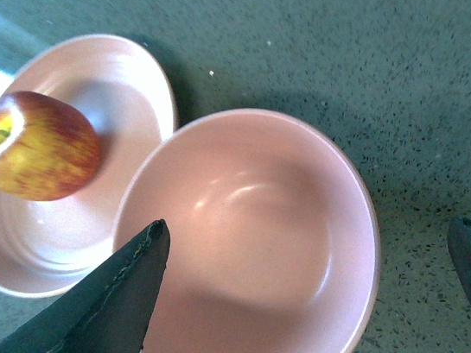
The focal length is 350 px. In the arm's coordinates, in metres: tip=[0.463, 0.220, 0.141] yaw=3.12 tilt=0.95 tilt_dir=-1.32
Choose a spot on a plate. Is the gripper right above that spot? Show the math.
Plate: at (49, 244)
Going straight down, the gripper lands at: (342, 254)
Error right in the image ≈ -0.216 m
Error up in the image ≈ 0.008 m
Image right, in the arm's axes = (cos(yaw), sin(yaw)) = (cos(3.12), sin(3.12)) = (-1.000, 0.022)
Image up, in the arm's axes = (-sin(yaw), cos(yaw)) = (-0.022, -1.000)
Move = error right × image right + error up × image up = -0.216 × (-1.000, 0.022) + 0.008 × (-0.022, -1.000) = (0.216, -0.013) m
Target = tip + move = (0.463, 0.220) + (0.216, -0.013) = (0.679, 0.207) m
Length of the move = √(0.216² + (-0.013)²) = 0.216 m
Lined up (within 0.02 m)? 0.216 ≥ 0.02, so no
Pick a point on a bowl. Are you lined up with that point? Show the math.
Bowl: at (266, 208)
Going straight down, the gripper lands at: (342, 254)
Error right in the image ≈ -0.046 m
Error up in the image ≈ 0.028 m
Image right, in the arm's axes = (cos(yaw), sin(yaw)) = (cos(3.12), sin(3.12)) = (-1.000, 0.022)
Image up, in the arm's axes = (-sin(yaw), cos(yaw)) = (-0.022, -1.000)
Move = error right × image right + error up × image up = -0.046 × (-1.000, 0.022) + 0.028 × (-0.022, -1.000) = (0.045, -0.029) m
Target = tip + move = (0.463, 0.220) + (0.045, -0.029) = (0.508, 0.191) m
Length of the move = √(0.045² + (-0.029)²) = 0.054 m
Lined up (within 0.02 m)? 0.054 ≥ 0.02, so no
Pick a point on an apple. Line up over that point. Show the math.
Apple: at (46, 141)
Going straight down, the gripper lands at: (342, 254)
Error right in the image ≈ -0.170 m
Error up in the image ≈ 0.063 m
Image right, in the arm's axes = (cos(yaw), sin(yaw)) = (cos(3.12), sin(3.12)) = (-1.000, 0.022)
Image up, in the arm's axes = (-sin(yaw), cos(yaw)) = (-0.022, -1.000)
Move = error right × image right + error up × image up = -0.170 × (-1.000, 0.022) + 0.063 × (-0.022, -1.000) = (0.169, -0.067) m
Target = tip + move = (0.463, 0.220) + (0.169, -0.067) = (0.632, 0.153) m
Length of the move = √(0.169² + (-0.067)²) = 0.182 m
Lined up before moving (within 0.02 m)? 0.182 ≥ 0.02, so no
